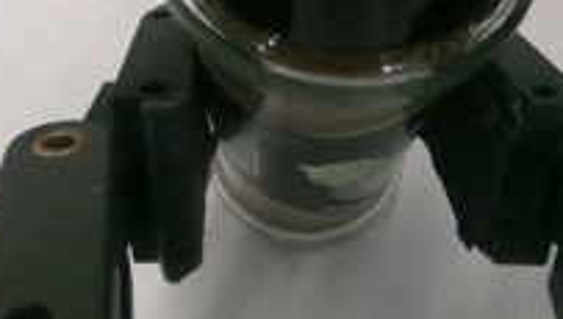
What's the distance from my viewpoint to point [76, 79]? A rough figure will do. 14 cm.
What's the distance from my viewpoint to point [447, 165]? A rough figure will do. 8 cm.
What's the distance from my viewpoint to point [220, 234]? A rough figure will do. 13 cm.
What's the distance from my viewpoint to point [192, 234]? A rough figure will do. 7 cm.
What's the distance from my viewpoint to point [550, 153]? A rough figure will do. 6 cm.
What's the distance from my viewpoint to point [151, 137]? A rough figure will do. 6 cm.
